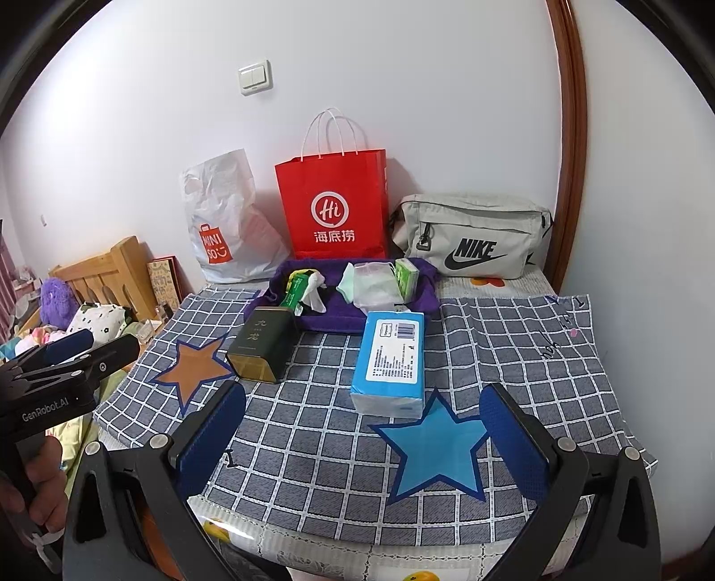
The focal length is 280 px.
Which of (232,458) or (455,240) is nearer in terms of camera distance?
(232,458)

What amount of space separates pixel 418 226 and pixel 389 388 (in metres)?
0.395

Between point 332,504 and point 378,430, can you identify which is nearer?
point 332,504

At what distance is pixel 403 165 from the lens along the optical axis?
2.002 feet

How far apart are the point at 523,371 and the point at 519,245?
0.307 metres

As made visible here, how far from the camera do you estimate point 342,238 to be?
0.617 metres

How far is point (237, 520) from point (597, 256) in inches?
33.21

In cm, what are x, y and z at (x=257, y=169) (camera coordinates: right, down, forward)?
(-28.9, -36.8, 64.6)

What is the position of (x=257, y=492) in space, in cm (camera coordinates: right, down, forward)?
(-13.0, 23.1, 26.2)

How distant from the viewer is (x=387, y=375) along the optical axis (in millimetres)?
336

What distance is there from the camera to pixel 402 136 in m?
0.567

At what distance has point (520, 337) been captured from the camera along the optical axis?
43.4cm

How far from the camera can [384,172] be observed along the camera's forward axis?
56.3cm

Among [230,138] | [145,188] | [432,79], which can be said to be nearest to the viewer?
[432,79]

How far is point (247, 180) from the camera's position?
20.87 inches

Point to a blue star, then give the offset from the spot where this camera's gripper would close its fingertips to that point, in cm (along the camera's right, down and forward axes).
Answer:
(436, 452), offset (8.8, 14.4, 16.5)

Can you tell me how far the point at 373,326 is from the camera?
16.22 inches

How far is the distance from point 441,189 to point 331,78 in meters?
0.397
